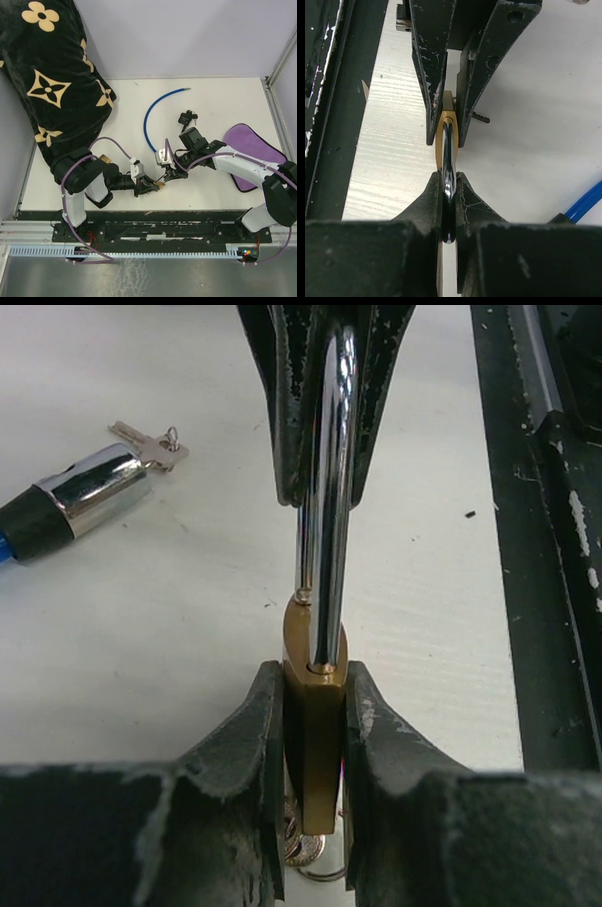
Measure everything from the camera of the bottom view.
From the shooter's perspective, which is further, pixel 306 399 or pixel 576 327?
pixel 576 327

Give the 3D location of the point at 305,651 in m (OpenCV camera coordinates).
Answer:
(0.001, 0.011, 0.115)

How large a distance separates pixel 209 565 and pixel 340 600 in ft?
0.377

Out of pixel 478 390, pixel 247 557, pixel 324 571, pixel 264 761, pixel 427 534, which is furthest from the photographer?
pixel 478 390

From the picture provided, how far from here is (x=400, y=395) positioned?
0.298 metres

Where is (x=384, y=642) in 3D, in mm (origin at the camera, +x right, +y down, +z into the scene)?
(34, 15, 198)

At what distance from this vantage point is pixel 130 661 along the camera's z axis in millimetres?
180

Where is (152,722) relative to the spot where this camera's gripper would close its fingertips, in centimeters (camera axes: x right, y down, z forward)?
(-5.5, 2.1, 1.9)

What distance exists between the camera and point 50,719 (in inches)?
6.50

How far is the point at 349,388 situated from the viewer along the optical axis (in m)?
0.089

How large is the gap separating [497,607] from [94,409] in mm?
221

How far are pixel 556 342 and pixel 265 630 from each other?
0.319 metres

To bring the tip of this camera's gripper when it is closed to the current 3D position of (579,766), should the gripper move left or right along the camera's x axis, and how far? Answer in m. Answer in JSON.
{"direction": "right", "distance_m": 0.111}

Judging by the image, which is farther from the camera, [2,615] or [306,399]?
[2,615]

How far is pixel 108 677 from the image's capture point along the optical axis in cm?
17.5

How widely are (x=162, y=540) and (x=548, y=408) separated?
0.869 feet

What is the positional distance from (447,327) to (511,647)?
26.4 centimetres

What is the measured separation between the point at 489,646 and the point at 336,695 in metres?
0.119

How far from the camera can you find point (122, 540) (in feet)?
0.687

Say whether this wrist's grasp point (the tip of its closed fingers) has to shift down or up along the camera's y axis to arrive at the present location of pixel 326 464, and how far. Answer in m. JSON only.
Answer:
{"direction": "up", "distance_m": 0.046}

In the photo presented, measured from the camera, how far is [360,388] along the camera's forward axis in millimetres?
95

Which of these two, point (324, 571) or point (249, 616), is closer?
point (324, 571)

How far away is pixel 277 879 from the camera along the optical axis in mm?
78

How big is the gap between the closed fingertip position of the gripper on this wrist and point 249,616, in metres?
0.056

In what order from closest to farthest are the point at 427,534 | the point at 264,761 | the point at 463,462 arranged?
1. the point at 264,761
2. the point at 427,534
3. the point at 463,462

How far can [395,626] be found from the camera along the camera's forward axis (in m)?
0.203

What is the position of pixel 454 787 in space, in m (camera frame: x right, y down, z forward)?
(0.011, 0.013, 0.033)
